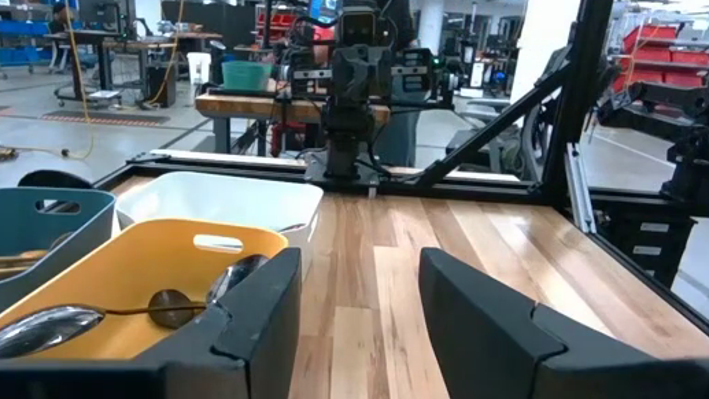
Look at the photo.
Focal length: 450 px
Query: Which is the far one, the point at column 257, row 351 or the point at column 576, row 252?
Result: That's the point at column 576, row 252.
Query: Which is the far one, the point at column 150, row 370 or the point at column 428, row 233?
Result: That's the point at column 428, row 233.
Query: Which is the far one, the point at column 251, row 91 or the point at column 660, row 335?
Result: That's the point at column 251, row 91.
Query: What's the z-distance of the point at column 660, row 342 from the camera?
Result: 43.8 cm or so.
